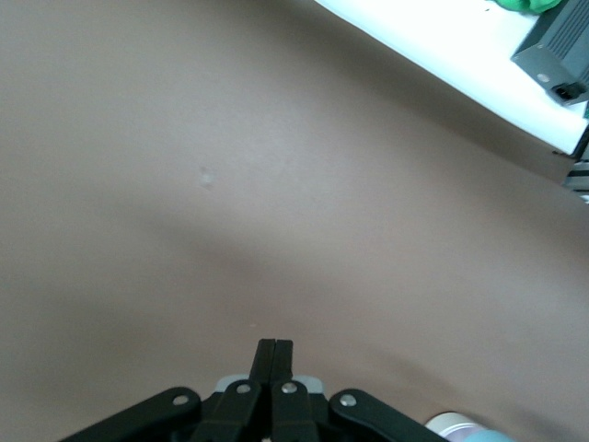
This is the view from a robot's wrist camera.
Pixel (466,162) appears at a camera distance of 541mm.
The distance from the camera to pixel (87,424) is 521mm.
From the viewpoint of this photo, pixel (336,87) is 511mm away.
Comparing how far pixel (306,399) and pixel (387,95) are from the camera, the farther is pixel (387,95).
